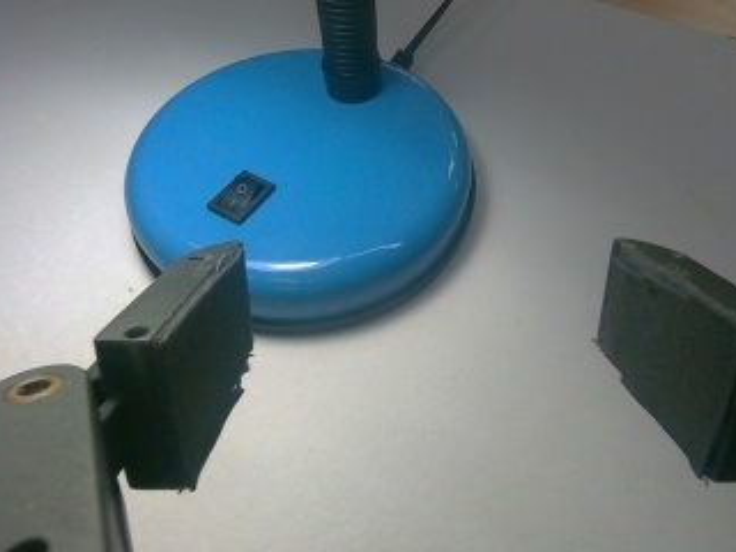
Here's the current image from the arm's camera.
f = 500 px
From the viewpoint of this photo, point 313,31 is 11 inches away.
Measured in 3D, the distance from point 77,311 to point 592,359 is 7 inches.
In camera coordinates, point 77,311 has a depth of 7 inches.
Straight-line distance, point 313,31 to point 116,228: 6 inches.
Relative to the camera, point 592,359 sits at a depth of 7 inches.
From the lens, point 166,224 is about 7 inches away.
